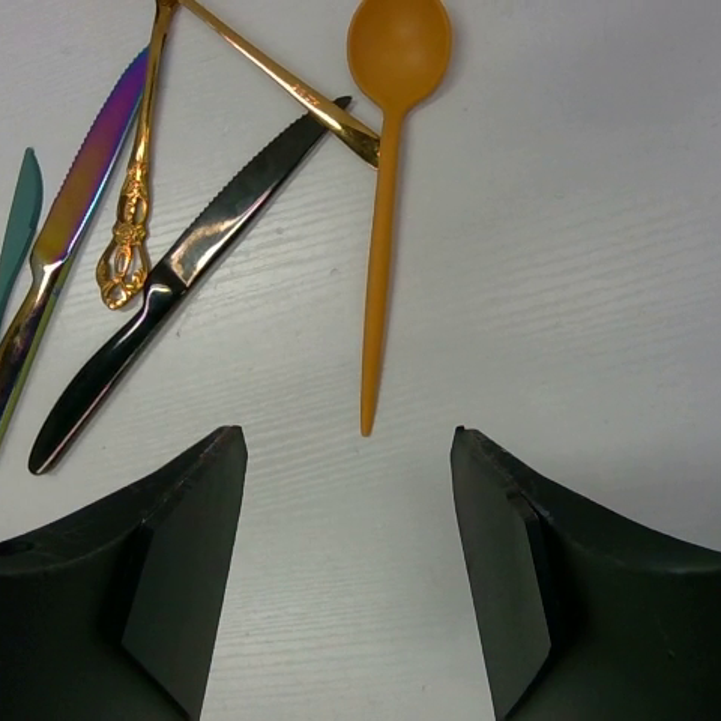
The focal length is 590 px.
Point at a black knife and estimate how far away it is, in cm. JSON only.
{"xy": [197, 251], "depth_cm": 25.3}
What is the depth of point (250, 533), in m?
0.253
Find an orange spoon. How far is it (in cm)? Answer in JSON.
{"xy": [398, 38], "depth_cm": 23.0}
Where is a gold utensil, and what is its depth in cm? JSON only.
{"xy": [125, 262], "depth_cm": 26.1}
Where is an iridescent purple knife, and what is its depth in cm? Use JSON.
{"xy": [65, 229], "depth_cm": 26.5}
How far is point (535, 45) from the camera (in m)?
0.227
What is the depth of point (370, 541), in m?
0.243
